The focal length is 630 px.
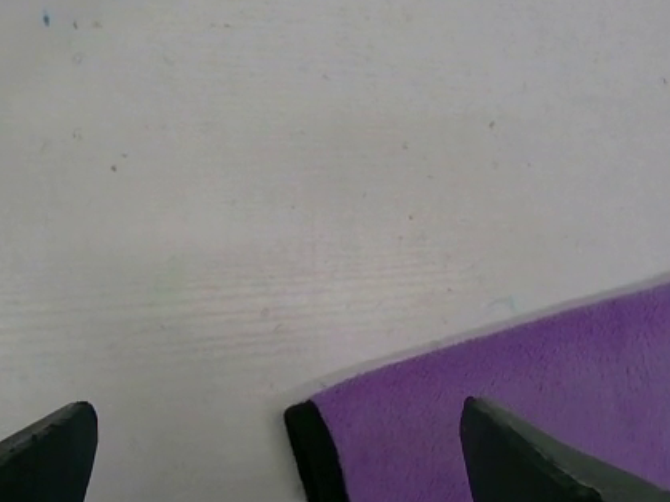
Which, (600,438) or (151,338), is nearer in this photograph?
(151,338)

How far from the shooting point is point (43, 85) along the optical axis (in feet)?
0.77

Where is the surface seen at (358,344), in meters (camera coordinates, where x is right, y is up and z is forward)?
(0.009, -0.037, 0.245)

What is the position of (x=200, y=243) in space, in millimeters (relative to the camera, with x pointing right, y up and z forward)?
(-51, 2, 237)

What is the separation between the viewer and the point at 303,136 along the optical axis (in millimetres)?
259

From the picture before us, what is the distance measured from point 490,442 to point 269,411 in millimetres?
120

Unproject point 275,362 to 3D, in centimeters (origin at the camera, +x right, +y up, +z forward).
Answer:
(-2.3, -4.3, 23.5)

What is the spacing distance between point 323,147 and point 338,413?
0.11m

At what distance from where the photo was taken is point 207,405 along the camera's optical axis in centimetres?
22.4

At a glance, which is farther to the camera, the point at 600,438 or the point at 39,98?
the point at 600,438

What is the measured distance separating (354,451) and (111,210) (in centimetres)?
12.9

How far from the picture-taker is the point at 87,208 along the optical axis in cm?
22.9

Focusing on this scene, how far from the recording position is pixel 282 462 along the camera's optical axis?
22.7 cm

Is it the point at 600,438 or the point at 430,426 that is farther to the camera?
the point at 600,438

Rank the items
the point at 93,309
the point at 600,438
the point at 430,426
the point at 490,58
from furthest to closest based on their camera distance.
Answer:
the point at 490,58, the point at 600,438, the point at 430,426, the point at 93,309

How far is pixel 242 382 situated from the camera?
23.0 centimetres

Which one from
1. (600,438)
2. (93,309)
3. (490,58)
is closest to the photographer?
(93,309)

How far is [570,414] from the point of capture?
0.26 metres

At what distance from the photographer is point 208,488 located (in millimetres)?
217

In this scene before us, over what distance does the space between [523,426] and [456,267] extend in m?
0.15

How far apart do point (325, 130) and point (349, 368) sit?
0.10 m

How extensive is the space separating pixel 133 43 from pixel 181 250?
0.08 metres

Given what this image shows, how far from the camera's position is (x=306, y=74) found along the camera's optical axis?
0.871 ft
